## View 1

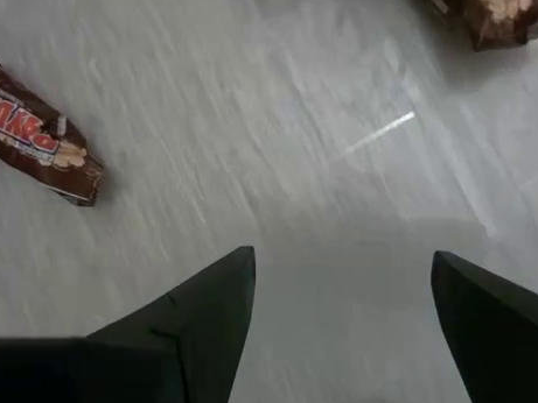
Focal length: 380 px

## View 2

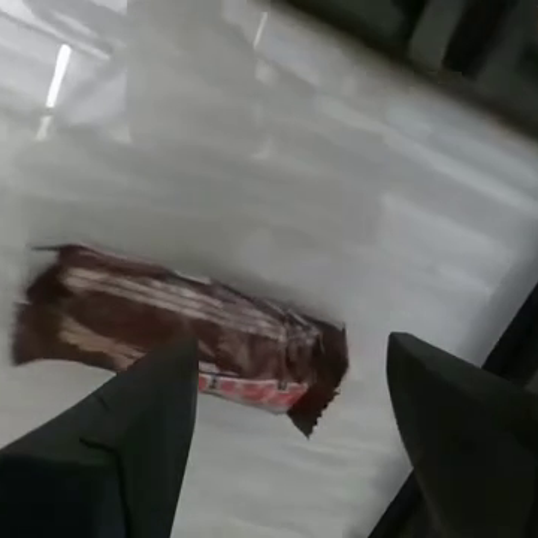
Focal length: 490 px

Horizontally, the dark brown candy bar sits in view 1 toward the left.
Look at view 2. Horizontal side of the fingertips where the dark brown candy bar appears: left
